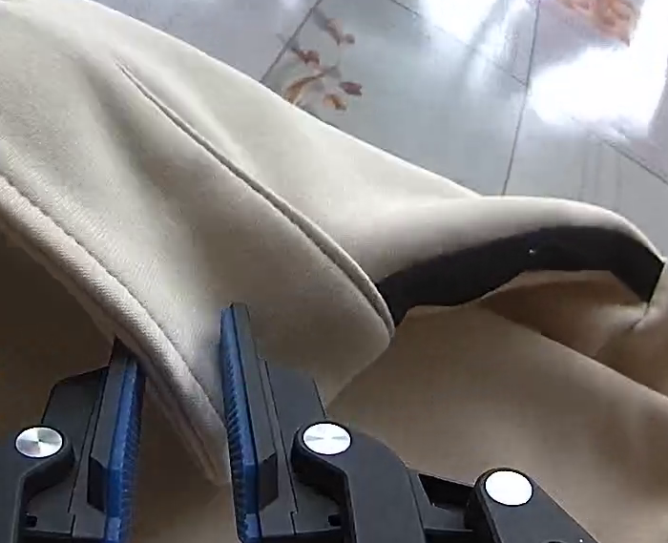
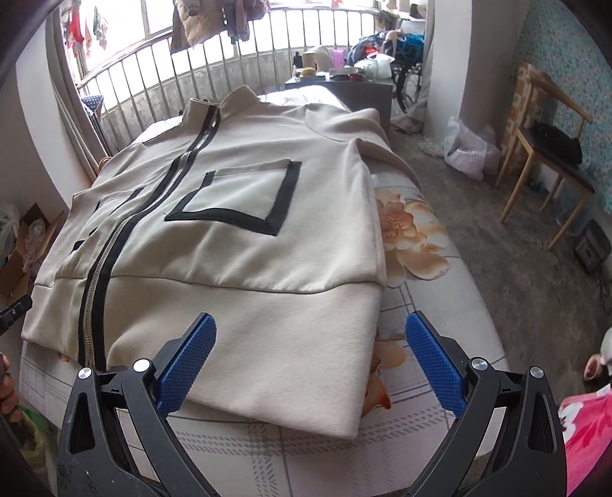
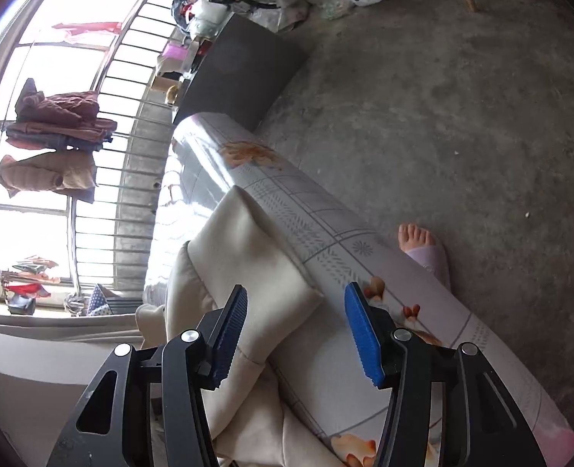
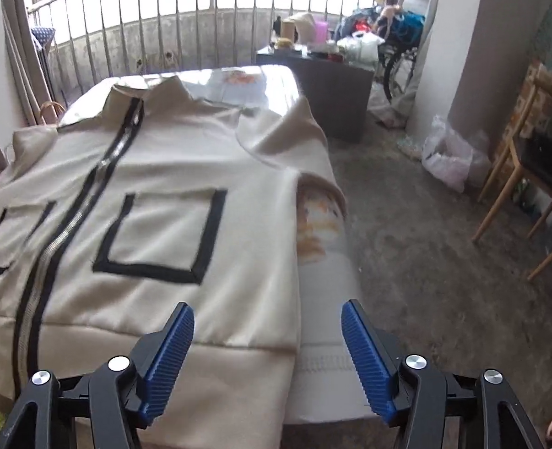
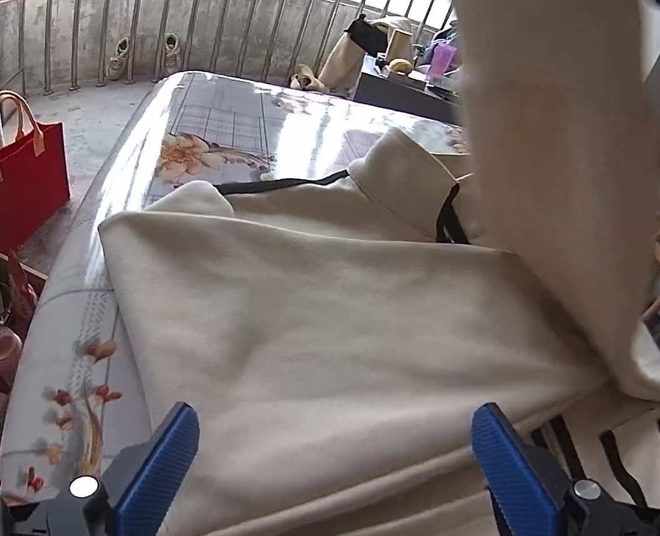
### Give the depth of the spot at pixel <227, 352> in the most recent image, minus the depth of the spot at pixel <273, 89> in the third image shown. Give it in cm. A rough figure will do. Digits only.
-75

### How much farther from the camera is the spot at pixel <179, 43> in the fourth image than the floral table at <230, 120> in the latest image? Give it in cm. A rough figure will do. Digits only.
142

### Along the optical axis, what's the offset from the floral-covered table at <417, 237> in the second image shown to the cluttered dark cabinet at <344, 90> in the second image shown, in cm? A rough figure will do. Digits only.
81

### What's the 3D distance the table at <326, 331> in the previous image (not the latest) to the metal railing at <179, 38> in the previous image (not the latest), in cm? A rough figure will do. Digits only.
237

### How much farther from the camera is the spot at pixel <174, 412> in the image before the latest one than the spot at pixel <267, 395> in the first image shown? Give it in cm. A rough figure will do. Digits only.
6

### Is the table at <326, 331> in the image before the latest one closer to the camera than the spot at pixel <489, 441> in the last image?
No.

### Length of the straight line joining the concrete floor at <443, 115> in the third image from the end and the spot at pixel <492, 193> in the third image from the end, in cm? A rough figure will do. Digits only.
24

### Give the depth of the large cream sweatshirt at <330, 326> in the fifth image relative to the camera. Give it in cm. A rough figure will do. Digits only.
20

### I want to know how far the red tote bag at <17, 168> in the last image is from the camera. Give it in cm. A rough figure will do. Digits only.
68

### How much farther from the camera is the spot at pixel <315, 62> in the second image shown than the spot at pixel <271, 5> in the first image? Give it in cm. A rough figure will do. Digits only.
85

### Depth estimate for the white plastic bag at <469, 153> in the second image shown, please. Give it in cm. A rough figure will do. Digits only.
95

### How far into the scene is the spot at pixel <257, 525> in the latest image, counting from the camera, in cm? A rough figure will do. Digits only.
12

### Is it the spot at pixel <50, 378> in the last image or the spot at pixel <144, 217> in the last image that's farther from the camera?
spot at pixel <144, 217> in the last image

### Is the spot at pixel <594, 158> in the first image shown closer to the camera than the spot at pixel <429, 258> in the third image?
Yes.

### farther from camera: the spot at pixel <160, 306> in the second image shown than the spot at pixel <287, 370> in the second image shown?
Yes.

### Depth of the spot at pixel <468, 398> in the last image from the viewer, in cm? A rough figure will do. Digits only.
19

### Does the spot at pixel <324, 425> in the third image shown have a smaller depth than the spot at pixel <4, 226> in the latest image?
Yes.

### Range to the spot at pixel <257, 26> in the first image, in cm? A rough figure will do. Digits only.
21

